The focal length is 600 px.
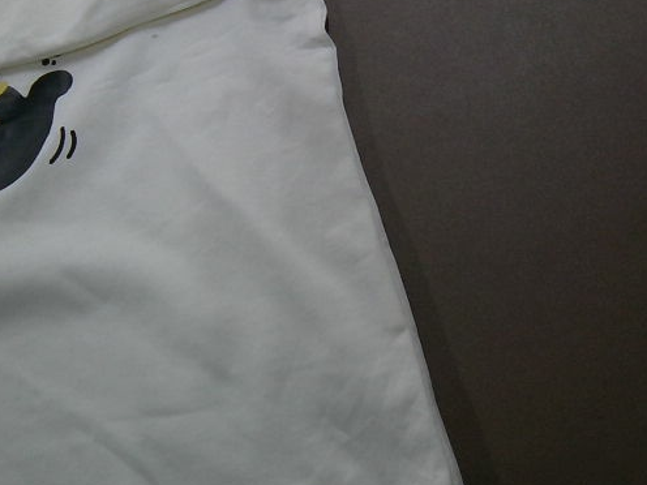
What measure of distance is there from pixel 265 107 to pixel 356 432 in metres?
0.160

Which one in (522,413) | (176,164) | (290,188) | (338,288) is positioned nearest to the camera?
(522,413)

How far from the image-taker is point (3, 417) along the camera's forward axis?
29.6 cm

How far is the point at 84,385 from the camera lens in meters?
0.289

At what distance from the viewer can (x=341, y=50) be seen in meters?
0.301

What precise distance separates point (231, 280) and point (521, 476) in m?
0.146

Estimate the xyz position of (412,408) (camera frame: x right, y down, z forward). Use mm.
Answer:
(35, 66, 241)

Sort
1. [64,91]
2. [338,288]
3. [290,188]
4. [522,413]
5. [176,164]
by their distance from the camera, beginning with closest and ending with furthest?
[522,413], [338,288], [290,188], [176,164], [64,91]

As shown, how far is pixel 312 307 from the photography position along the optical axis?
0.266 metres

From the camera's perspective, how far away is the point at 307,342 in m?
0.263

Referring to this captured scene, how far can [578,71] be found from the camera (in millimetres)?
265

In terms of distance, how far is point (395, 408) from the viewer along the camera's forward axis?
24.3cm

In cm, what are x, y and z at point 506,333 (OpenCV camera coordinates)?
(7.4, 3.7, 24.7)

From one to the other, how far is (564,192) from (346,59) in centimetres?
12.2

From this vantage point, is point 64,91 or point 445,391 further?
point 64,91

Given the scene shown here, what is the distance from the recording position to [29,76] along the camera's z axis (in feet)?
1.157

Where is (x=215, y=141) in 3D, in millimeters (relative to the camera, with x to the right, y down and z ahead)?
(-55, -51, 304)

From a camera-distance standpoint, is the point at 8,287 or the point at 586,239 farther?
the point at 8,287

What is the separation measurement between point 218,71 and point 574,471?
24.6 centimetres

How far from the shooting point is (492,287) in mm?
253

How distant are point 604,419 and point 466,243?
85 mm

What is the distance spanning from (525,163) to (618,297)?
0.066m

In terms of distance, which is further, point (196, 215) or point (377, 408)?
point (196, 215)
